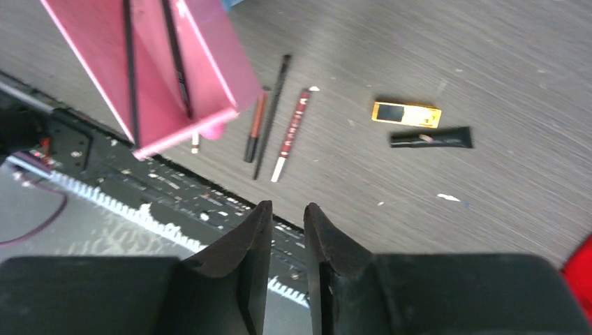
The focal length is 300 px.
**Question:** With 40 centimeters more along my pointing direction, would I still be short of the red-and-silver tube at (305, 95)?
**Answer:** Nope

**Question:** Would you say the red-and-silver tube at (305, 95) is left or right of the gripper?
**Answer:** Right

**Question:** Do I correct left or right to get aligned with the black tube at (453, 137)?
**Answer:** Right

